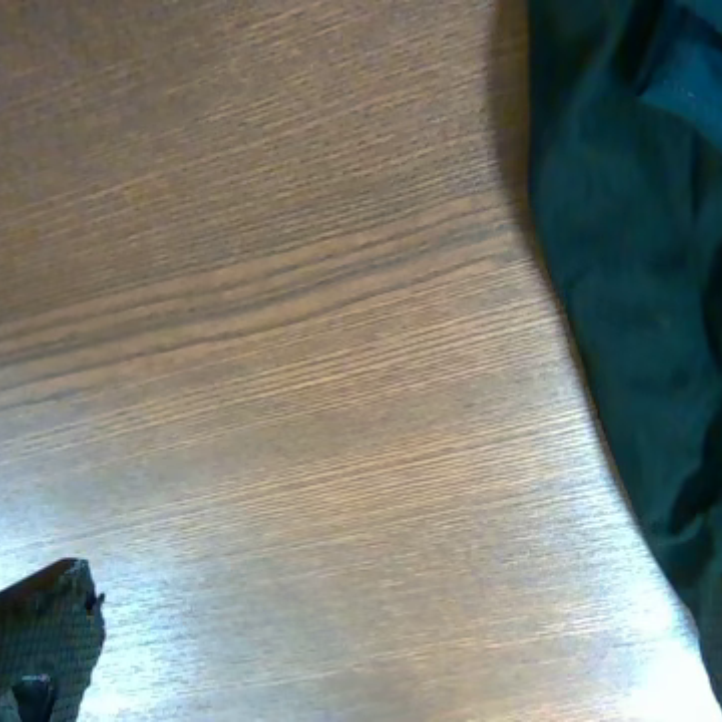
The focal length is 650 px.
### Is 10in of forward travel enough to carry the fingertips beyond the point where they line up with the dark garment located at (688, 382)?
Yes

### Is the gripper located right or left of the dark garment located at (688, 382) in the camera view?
left

